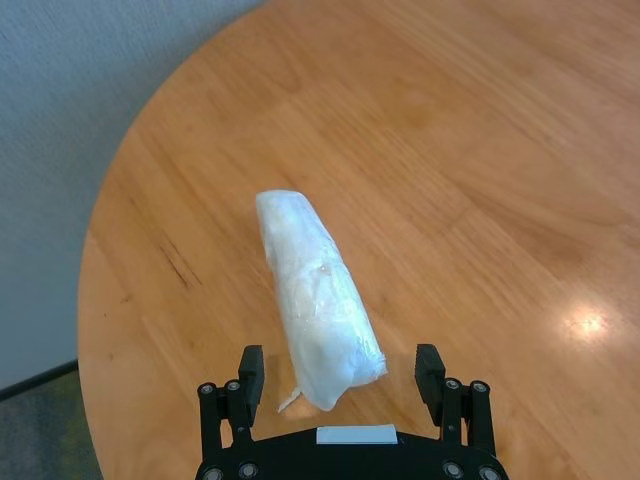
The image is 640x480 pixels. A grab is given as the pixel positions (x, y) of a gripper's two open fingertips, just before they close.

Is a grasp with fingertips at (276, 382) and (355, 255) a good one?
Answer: Yes

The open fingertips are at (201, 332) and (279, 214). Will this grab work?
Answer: No

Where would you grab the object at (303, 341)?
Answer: [[260, 309], [360, 269]]

